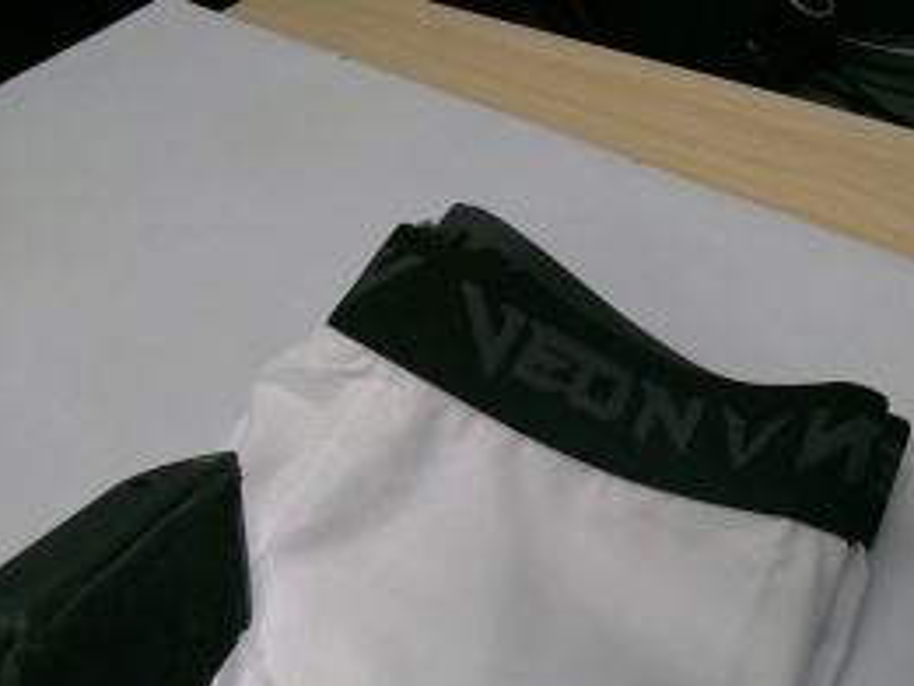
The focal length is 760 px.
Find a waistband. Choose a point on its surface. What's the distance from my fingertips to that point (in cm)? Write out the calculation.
Where the fingertips would meet: pixel (602, 464), depth ≈ 11.2 cm
Waistband: pixel (625, 407), depth ≈ 19.4 cm
Ahead = object depth - fingertip depth = 19.4 - 11.2 = 8.2 cm
Right of the fingertips ≈ 1.2 cm
Down from the fingertips ≈ -1.0 cm
Straight-line distance = sqrt(ahead^2 + right^2 + down^2) = sqrt(8.2^2 + 1.2^2 + (-1.0)^2) = 8.3 cm
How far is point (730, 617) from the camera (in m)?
0.18
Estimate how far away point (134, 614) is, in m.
0.07
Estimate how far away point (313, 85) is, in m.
0.39
